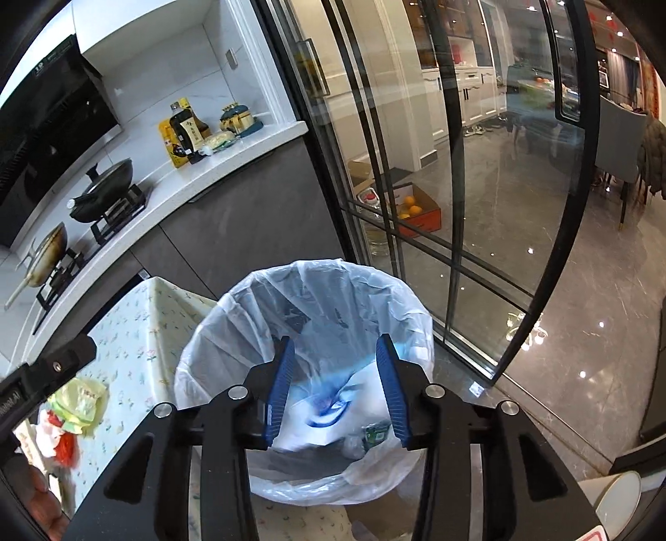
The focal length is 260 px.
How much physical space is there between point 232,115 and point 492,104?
88.6 cm

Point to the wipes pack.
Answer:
(329,410)

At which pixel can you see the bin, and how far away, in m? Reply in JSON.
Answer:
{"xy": [300, 274], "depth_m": 0.305}

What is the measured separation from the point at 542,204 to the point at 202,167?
2.895ft

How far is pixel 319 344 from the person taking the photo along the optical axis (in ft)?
1.341

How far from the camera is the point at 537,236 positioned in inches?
15.00

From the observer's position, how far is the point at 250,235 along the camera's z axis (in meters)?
0.800

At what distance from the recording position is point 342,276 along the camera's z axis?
293 millimetres

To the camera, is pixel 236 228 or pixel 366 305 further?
pixel 236 228

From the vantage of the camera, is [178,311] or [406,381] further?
[178,311]

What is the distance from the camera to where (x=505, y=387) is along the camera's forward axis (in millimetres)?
732

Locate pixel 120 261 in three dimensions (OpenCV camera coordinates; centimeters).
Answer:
(-62.9, -5.3, 56.2)

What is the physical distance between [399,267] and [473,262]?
350 mm

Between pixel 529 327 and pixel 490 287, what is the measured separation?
147mm

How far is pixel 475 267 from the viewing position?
0.584 m

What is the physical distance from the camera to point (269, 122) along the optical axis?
0.810 meters

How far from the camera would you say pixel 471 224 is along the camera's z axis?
1.708 feet

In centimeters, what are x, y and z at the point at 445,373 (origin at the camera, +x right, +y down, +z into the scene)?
(41.3, 35.0, 85.6)

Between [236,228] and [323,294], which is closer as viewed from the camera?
[323,294]
